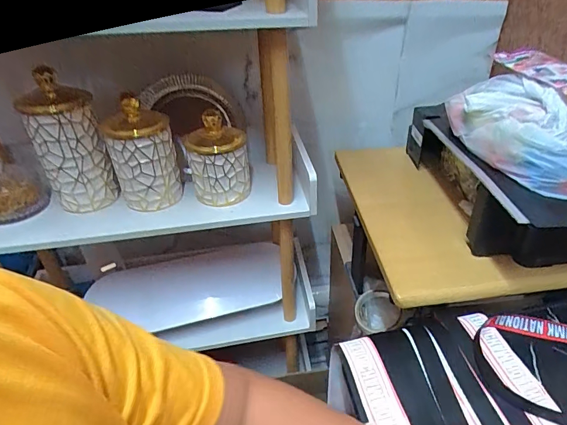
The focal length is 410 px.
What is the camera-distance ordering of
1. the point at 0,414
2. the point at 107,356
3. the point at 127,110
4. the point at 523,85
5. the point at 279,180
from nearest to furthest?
the point at 0,414 < the point at 107,356 < the point at 523,85 < the point at 127,110 < the point at 279,180

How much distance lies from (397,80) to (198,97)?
0.516 m

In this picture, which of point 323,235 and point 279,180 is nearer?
point 279,180

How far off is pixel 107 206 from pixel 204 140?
9.08 inches

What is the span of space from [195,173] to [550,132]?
570 mm

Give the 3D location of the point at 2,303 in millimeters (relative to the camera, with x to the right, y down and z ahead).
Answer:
(-142, 46, 226)

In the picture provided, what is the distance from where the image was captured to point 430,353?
504 millimetres

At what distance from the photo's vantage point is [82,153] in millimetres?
744

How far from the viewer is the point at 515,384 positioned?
0.454 metres

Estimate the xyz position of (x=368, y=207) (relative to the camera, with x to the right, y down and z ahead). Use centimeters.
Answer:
(16.2, -1.0, 75.1)

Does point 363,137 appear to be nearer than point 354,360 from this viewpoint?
No

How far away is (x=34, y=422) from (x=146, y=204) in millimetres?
588

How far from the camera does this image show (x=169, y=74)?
973 millimetres

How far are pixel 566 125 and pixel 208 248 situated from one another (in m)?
0.826

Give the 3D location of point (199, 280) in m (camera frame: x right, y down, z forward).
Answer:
(-0.210, 0.173, 1.067)

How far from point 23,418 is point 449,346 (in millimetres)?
451

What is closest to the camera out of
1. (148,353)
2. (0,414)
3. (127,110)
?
(0,414)

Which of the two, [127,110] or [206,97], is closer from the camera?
[127,110]

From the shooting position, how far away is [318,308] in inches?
47.51

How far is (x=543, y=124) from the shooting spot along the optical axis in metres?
0.524

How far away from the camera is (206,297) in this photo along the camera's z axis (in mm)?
1072

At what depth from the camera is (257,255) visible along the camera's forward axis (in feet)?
3.344

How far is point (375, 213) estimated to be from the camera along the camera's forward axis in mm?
720
